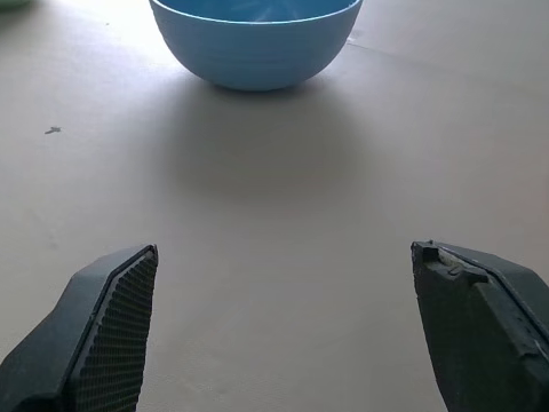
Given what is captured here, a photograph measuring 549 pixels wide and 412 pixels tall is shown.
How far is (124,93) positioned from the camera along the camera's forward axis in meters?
0.290

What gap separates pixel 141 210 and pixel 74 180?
0.044 meters

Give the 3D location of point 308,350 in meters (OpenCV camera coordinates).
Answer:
(0.012, 0.050, 0.155)

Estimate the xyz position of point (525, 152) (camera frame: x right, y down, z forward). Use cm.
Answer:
(14.0, -3.0, 25.8)

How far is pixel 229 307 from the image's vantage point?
0.553 feet

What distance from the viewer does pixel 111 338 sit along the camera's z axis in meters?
0.070

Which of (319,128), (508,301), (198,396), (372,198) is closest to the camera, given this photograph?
(508,301)

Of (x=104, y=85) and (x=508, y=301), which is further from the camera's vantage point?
(x=104, y=85)

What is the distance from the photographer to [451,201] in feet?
0.728

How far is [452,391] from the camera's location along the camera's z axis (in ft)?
0.272

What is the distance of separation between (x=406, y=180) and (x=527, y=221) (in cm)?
5.7

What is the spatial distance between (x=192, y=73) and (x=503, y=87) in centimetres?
21.5

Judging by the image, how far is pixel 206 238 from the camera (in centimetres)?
19.5

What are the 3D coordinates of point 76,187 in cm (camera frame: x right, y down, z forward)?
(-9.9, -0.9, 21.7)

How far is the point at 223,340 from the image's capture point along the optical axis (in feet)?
0.518

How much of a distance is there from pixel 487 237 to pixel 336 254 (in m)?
0.070

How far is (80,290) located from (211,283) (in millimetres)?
106

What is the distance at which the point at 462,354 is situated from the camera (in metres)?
0.079

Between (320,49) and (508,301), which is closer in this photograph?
(508,301)

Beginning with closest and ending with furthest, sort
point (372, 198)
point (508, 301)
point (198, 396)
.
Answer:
point (508, 301), point (198, 396), point (372, 198)

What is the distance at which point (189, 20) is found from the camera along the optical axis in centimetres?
23.8

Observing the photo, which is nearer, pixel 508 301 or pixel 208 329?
pixel 508 301

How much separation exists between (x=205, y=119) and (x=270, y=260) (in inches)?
4.64
